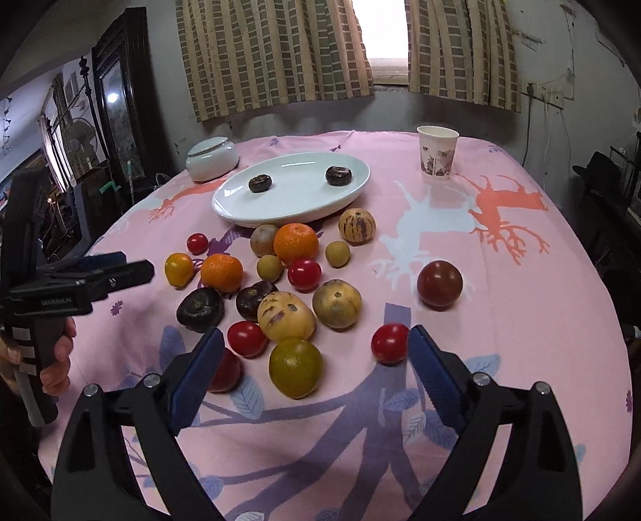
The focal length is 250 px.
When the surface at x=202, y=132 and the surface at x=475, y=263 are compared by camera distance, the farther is the surface at x=202, y=132.
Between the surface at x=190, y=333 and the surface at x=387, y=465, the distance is 21 centimeters.
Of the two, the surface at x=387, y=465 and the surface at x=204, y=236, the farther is the surface at x=204, y=236.
